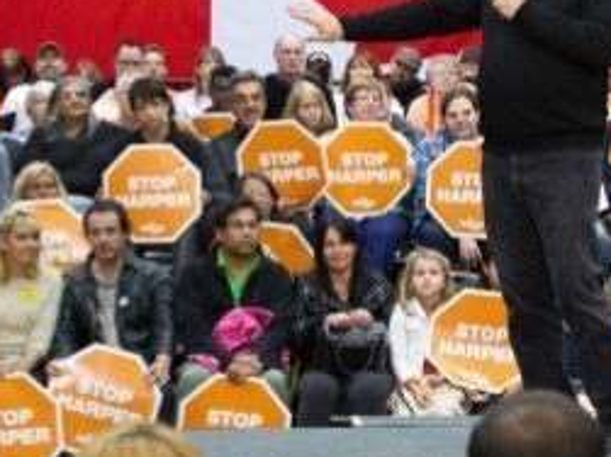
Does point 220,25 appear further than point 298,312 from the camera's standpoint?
Yes

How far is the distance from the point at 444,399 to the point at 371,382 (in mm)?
335

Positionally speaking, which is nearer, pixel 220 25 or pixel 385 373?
pixel 385 373

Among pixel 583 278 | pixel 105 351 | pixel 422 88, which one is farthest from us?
pixel 422 88

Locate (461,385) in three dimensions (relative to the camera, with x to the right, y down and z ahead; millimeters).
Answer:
(614, 621, 9062)

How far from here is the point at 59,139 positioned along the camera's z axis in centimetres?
1108

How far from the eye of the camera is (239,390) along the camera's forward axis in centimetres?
898

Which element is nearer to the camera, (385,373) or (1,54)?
(385,373)

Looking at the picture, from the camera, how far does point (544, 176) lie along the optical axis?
5.95m

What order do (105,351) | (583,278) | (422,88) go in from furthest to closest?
1. (422,88)
2. (105,351)
3. (583,278)

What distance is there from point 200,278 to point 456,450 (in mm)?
2939

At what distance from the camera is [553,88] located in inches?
232

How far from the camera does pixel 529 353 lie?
6.21 m

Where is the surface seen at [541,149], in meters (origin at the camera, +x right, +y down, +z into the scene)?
(0.61, -0.21, 5.95)

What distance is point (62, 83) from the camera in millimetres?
11204

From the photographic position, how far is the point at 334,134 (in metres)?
10.4

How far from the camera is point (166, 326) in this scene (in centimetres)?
936

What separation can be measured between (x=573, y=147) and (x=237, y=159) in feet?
16.1

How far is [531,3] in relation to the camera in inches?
228

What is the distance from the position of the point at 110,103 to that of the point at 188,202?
205 centimetres

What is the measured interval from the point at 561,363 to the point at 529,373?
0.09m

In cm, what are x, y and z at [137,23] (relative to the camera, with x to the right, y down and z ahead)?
(-106, -130, 1465)

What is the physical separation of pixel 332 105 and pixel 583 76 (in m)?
6.14
